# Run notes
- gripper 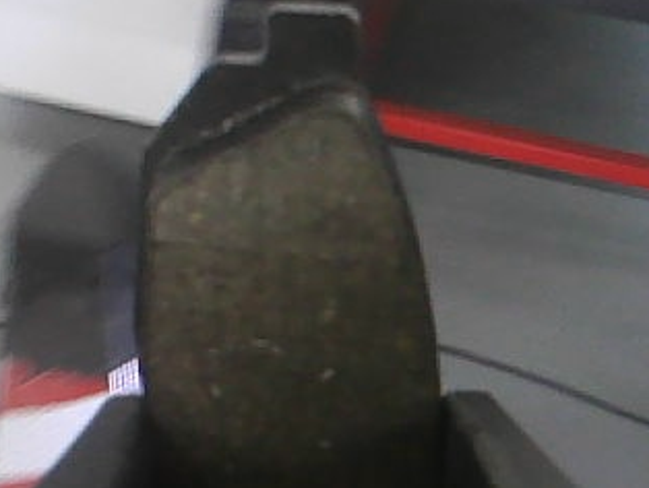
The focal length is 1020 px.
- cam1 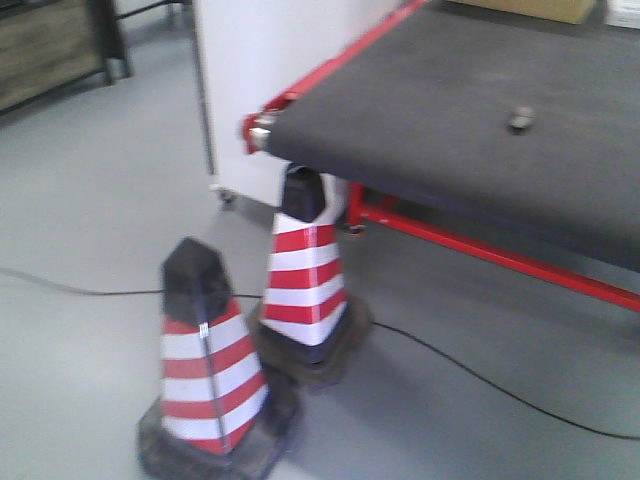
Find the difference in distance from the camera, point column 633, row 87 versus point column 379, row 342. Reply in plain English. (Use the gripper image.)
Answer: The offset in depth of point column 633, row 87 relative to point column 379, row 342 is 208.5 centimetres.
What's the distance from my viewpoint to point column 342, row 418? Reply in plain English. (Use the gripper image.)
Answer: The z-distance from the camera to point column 342, row 418 is 11.7 centimetres.
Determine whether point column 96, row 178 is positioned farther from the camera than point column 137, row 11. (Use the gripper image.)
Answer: no
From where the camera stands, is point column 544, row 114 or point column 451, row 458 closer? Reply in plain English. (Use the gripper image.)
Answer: Between point column 544, row 114 and point column 451, row 458, the lens is nearest to point column 451, row 458.
